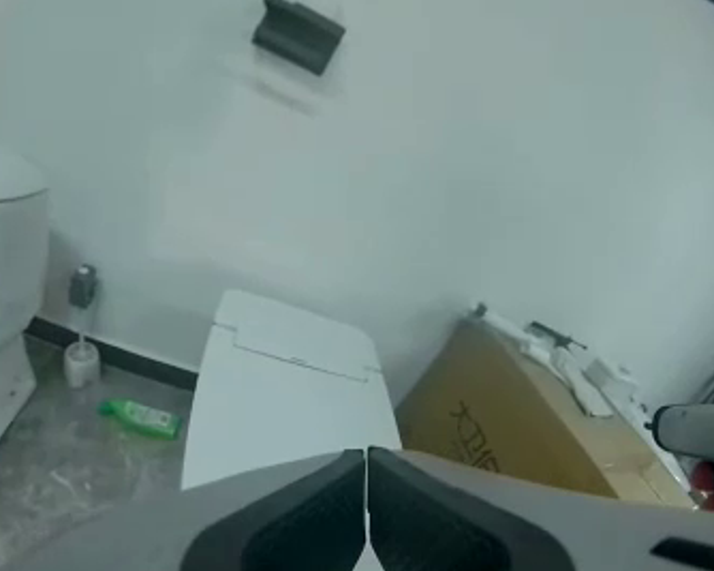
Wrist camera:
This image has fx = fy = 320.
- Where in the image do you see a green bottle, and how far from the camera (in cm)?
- <140, 418>, 79 cm
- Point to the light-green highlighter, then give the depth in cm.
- This photo doesn't show any light-green highlighter.
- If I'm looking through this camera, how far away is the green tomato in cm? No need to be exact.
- I don't see any green tomato in this image.
